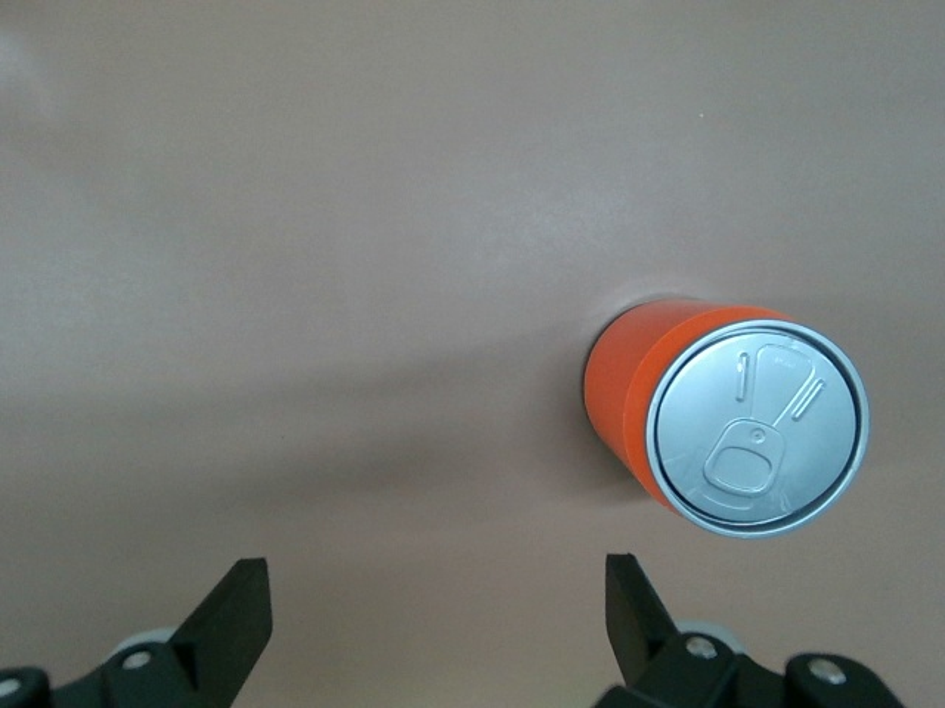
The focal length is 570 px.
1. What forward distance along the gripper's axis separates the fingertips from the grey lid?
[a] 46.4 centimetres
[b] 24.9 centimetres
[b]
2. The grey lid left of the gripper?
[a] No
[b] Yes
[a]
